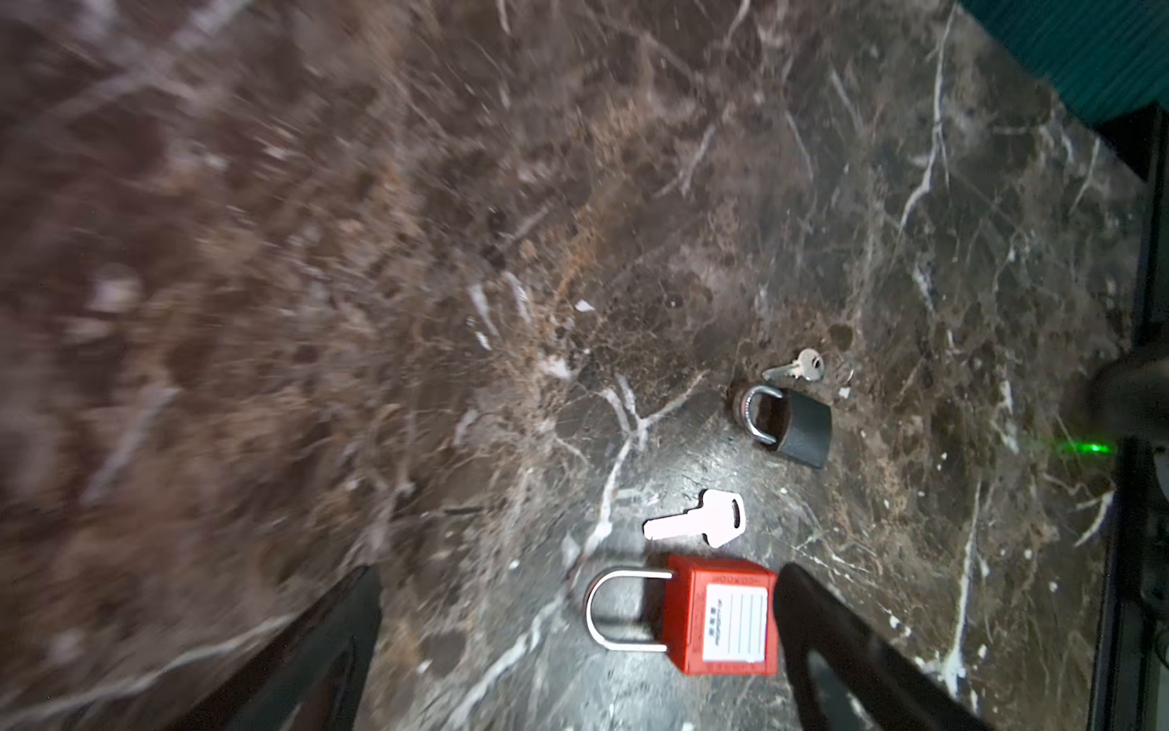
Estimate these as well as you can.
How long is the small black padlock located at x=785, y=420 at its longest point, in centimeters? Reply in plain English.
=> The overall length of the small black padlock located at x=785, y=420 works out to 5.2 centimeters.
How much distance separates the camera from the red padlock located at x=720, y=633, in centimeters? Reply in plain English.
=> Relative to the camera, the red padlock located at x=720, y=633 sits at a depth of 17.0 centimeters.
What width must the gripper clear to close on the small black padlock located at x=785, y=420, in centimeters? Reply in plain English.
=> The estimated width of the small black padlock located at x=785, y=420 is 3.0 centimeters.
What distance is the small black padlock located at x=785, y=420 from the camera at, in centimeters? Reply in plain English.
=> In camera coordinates, the small black padlock located at x=785, y=420 has a depth of 20.4 centimeters.
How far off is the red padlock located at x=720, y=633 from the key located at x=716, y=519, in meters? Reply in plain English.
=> A string stretched from the key located at x=716, y=519 to the red padlock located at x=720, y=633 would measure 0.044 meters.
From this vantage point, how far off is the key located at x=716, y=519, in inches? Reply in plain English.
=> Relative to the camera, the key located at x=716, y=519 sits at a depth of 7.7 inches.
